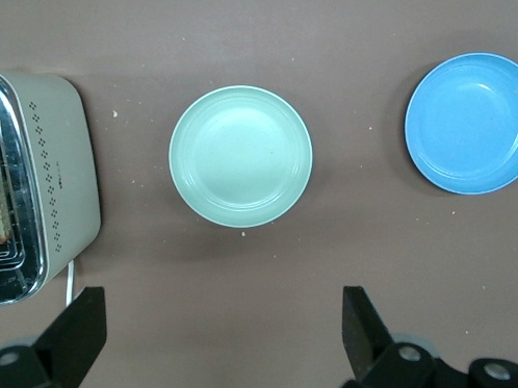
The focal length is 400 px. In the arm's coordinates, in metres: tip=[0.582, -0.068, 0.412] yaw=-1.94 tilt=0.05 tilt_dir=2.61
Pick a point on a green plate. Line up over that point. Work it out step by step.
Green plate: pixel (241, 146)
Spot straight below the gripper: (246, 147)
Error right in the image ≈ -0.006 m
Error up in the image ≈ 0.002 m
Image right, in the arm's axes = (cos(yaw), sin(yaw)) = (cos(-1.94), sin(-1.94)) = (-0.361, -0.933)
Image up, in the arm's axes = (-sin(yaw), cos(yaw)) = (0.933, -0.361)
Move = error right × image right + error up × image up = -0.006 × (-0.361, -0.933) + 0.002 × (0.933, -0.361) = (0.004, 0.005) m
New position = tip + move = (0.582, -0.068) + (0.004, 0.005) = (0.586, -0.063) m
Length of the move = √(0.004² + 0.005²) = 0.006 m
Lined up to begin with (within 0.02 m)? 0.006 < 0.02, so yes
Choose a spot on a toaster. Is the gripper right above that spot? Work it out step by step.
Toaster: pixel (31, 112)
Spot straight below the gripper: (246, 147)
Error right in the image ≈ -0.224 m
Error up in the image ≈ 0.063 m
Image right, in the arm's axes = (cos(yaw), sin(yaw)) = (cos(-1.94), sin(-1.94)) = (-0.361, -0.933)
Image up, in the arm's axes = (-sin(yaw), cos(yaw)) = (0.933, -0.361)
Move = error right × image right + error up × image up = -0.224 × (-0.361, -0.933) + 0.063 × (0.933, -0.361) = (0.140, 0.186) m
New position = tip + move = (0.582, -0.068) + (0.140, 0.186) = (0.722, 0.118) m
Length of the move = √(0.140² + 0.186²) = 0.233 m
Lined up (within 0.02 m)? 0.233 ≥ 0.02, so no
